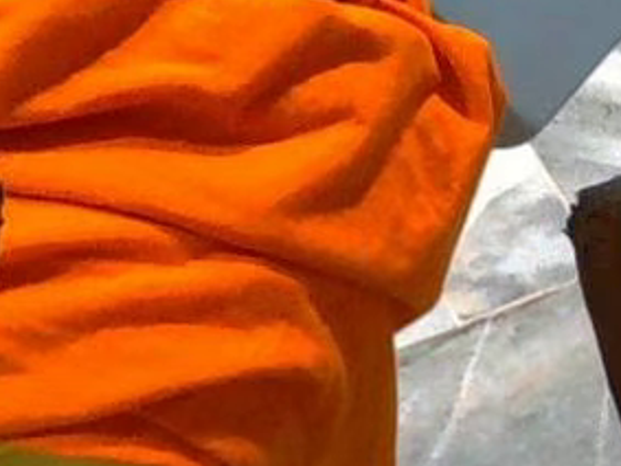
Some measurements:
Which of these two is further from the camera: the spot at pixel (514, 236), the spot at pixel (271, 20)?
spot at pixel (514, 236)
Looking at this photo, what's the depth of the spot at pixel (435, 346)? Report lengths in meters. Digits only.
0.999
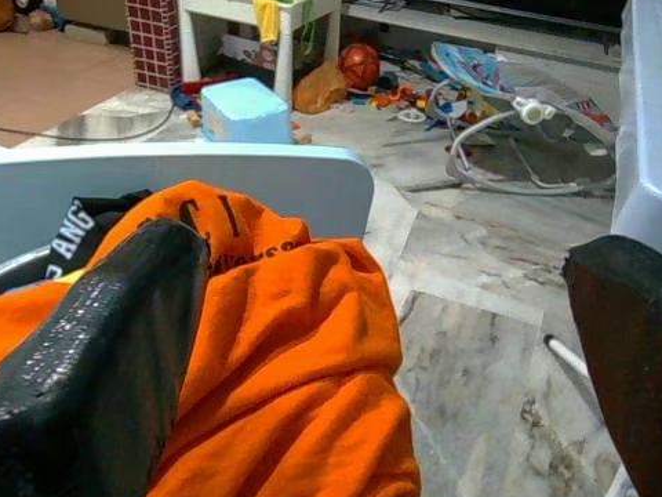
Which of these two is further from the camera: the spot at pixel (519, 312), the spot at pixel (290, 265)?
spot at pixel (519, 312)
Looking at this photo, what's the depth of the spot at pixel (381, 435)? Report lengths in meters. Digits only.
0.289
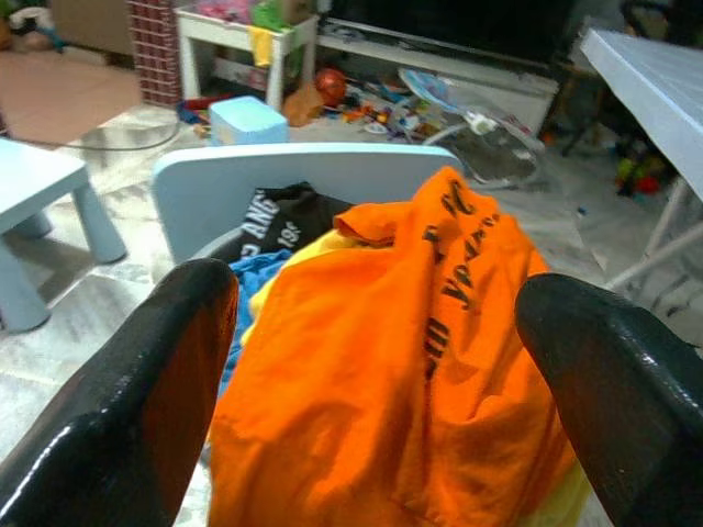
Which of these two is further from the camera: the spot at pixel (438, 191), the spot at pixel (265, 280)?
spot at pixel (265, 280)
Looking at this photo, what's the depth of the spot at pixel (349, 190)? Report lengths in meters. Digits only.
0.539
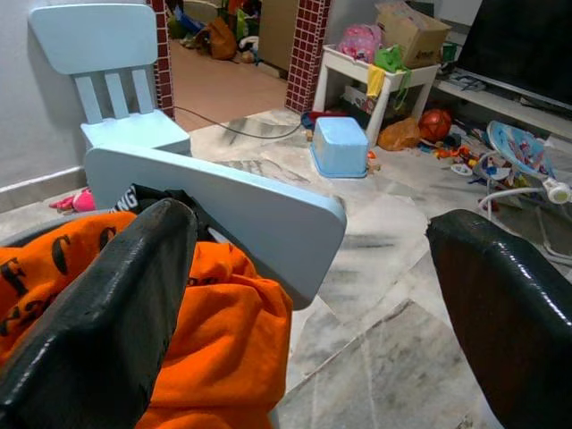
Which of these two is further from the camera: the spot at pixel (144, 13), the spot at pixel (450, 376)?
spot at pixel (144, 13)
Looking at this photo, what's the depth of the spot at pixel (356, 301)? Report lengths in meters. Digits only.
1.157
